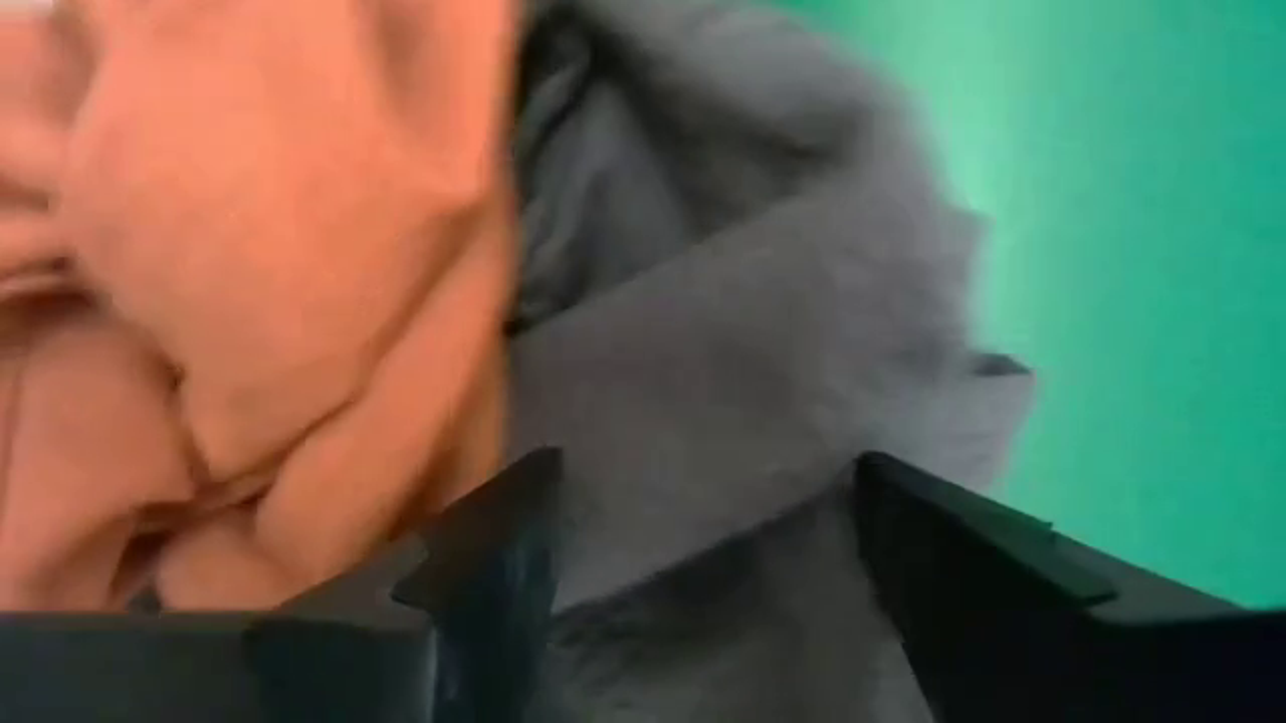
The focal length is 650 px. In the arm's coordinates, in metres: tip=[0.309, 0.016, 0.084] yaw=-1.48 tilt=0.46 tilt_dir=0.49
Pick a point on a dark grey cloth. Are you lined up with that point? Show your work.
Dark grey cloth: pixel (744, 350)
Where the gripper would land: (713, 477)
Gap right in the image ≈ 0.005 m
Gap up in the image ≈ 0.022 m
Image right, in the arm's axes = (cos(yaw), sin(yaw)) = (cos(-1.48), sin(-1.48)) = (0.091, -0.996)
Image up, in the arm's axes = (-sin(yaw), cos(yaw)) = (0.996, 0.091)
Move = gap right · image right + gap up · image up = 0.005 · (0.091, -0.996) + 0.022 · (0.996, 0.091) = (0.022, -0.003) m
Goal = tip + move = (0.309, 0.016) + (0.022, -0.003) = (0.331, 0.013) m
Distance to move = √(0.022² + (-0.003)²) = 0.022 m
Lined up (within 0.02 m)? 0.022 ≥ 0.02, so no
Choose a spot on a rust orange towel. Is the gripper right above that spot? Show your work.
Rust orange towel: pixel (256, 213)
Where the gripper would land: (713, 477)
Gap right in the image ≈ -0.060 m
Gap up in the image ≈ 0.039 m
Image right, in the arm's axes = (cos(yaw), sin(yaw)) = (cos(-1.48), sin(-1.48)) = (0.091, -0.996)
Image up, in the arm's axes = (-sin(yaw), cos(yaw)) = (0.996, 0.091)
Move = gap right · image right + gap up · image up = -0.060 · (0.091, -0.996) + 0.039 · (0.996, 0.091) = (0.033, 0.063) m
Goal = tip + move = (0.309, 0.016) + (0.033, 0.063) = (0.342, 0.079) m
Distance to move = √(0.033² + 0.063²) = 0.071 m
Lined up (within 0.02 m)? 0.071 ≥ 0.02, so no
